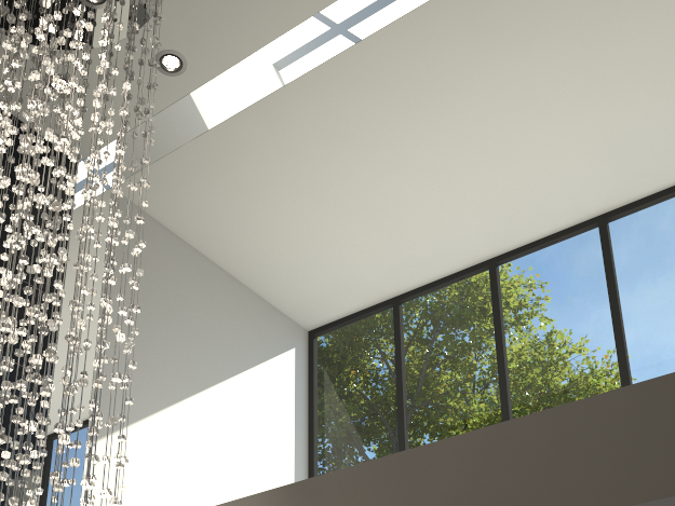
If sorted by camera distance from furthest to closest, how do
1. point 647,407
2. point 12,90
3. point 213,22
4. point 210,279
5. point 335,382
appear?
point 335,382 → point 210,279 → point 213,22 → point 12,90 → point 647,407

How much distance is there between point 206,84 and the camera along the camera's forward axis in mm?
6065

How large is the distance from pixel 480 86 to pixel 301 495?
9.59 feet

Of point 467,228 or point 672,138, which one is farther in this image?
point 467,228

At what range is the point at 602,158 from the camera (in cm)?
664

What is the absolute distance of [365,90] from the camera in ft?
20.1

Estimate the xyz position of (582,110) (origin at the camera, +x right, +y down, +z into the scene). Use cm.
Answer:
(153, -85, 630)

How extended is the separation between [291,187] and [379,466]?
9.81ft

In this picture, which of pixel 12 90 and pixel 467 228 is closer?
pixel 12 90

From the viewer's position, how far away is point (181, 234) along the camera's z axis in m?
7.19

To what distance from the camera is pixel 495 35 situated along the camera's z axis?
19.1 ft

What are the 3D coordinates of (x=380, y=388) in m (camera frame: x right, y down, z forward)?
(0.35, 1.08, 7.51)

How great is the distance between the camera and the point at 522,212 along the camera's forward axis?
23.2 ft

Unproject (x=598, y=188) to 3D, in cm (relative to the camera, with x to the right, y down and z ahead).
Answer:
(182, -42, 688)

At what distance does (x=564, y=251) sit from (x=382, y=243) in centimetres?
134

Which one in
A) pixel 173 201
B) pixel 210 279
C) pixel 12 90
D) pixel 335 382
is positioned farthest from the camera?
pixel 335 382

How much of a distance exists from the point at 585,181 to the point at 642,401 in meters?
3.38

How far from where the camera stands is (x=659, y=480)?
343cm

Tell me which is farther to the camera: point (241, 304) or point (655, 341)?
point (241, 304)

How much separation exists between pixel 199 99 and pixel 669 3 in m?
2.74

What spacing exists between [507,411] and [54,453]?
3.19 metres

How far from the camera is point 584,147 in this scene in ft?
21.5

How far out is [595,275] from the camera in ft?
22.6
